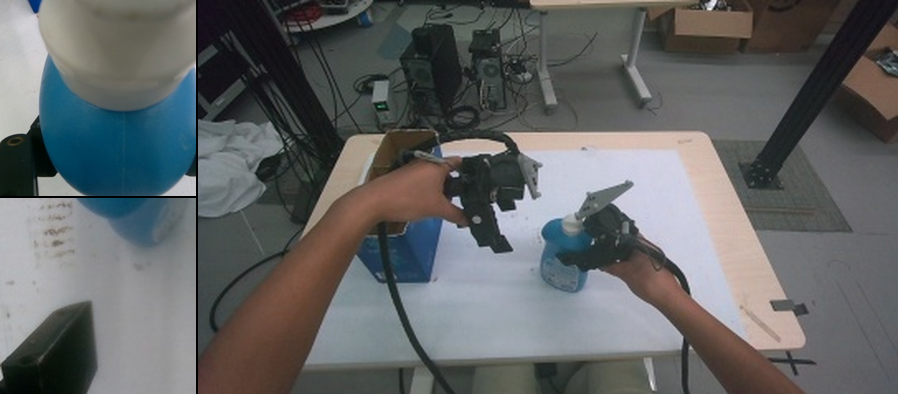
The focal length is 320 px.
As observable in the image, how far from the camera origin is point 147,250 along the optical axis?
304 mm

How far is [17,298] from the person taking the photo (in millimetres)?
340

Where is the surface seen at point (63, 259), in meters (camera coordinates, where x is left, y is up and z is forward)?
(0.031, 0.034, 0.325)

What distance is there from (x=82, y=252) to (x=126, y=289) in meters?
0.055

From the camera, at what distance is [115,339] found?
1.040 ft

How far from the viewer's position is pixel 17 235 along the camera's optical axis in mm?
336

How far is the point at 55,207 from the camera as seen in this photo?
0.325 m

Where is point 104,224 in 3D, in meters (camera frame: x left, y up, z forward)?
(-0.008, 0.068, 0.313)

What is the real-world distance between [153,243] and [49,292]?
113 millimetres

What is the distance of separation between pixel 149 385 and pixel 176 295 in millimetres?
93

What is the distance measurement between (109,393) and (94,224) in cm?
16.5

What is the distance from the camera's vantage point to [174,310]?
0.986ft

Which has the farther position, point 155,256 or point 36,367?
point 155,256

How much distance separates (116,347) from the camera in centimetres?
31.7

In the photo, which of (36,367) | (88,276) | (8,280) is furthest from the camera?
(8,280)

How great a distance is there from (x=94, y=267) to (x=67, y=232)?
0.134ft

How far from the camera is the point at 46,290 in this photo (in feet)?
1.088

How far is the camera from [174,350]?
0.302 m

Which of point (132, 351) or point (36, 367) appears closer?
point (36, 367)

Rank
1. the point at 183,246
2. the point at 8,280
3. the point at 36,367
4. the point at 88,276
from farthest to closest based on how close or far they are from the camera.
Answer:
the point at 8,280 > the point at 88,276 > the point at 183,246 > the point at 36,367

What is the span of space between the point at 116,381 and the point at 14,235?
0.172 meters

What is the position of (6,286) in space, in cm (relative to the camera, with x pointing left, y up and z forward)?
(8.6, 0.9, 34.2)
